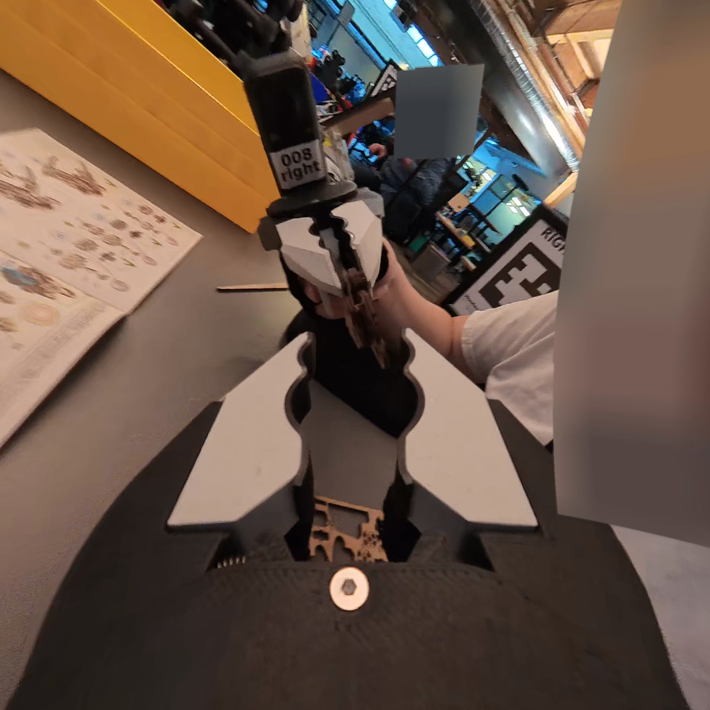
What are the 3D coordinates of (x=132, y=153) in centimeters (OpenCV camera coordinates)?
(-23.2, -21.0, 35.0)

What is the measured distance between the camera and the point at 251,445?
80 mm

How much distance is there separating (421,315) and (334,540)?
289mm

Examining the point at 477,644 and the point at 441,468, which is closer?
the point at 477,644

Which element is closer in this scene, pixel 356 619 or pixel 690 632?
pixel 356 619

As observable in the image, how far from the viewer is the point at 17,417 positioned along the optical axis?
0.14 m

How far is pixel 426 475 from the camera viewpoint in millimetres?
71

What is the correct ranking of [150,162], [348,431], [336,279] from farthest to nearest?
1. [150,162]
2. [348,431]
3. [336,279]

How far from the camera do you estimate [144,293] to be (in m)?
0.24

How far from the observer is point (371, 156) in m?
2.86

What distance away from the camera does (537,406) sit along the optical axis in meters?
0.32

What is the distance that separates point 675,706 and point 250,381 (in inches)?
4.08

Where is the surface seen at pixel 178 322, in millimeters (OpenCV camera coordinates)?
(-133, -24, 249)

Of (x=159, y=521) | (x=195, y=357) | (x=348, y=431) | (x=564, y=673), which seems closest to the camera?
(x=564, y=673)

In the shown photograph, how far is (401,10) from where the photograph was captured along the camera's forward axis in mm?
4973

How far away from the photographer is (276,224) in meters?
0.23

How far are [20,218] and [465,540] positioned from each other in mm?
306

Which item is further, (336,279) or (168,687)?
(336,279)

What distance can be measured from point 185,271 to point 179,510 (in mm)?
274

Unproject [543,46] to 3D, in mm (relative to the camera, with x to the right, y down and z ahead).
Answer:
(2707, -4384, 4715)

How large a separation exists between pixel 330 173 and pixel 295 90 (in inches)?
41.57

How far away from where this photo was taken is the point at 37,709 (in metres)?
0.04

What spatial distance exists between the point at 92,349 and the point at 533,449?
0.751 feet
